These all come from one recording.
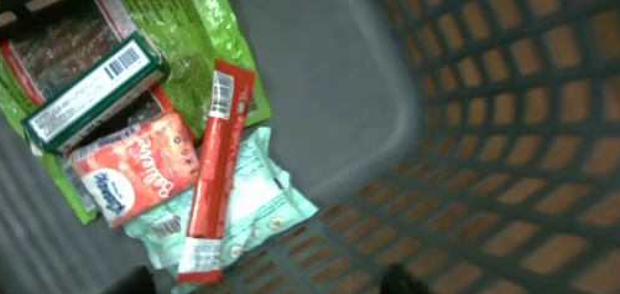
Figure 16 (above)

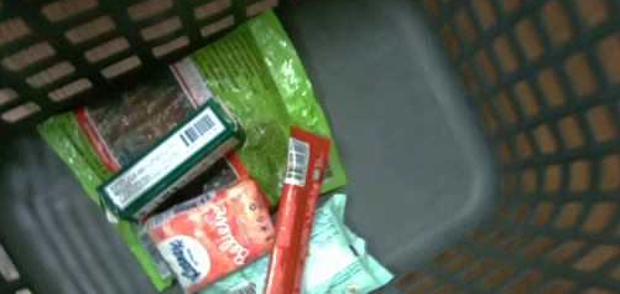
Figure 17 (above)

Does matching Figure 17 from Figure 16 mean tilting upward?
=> yes
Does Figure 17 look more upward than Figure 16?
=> yes
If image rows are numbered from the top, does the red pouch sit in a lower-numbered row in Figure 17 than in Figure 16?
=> no
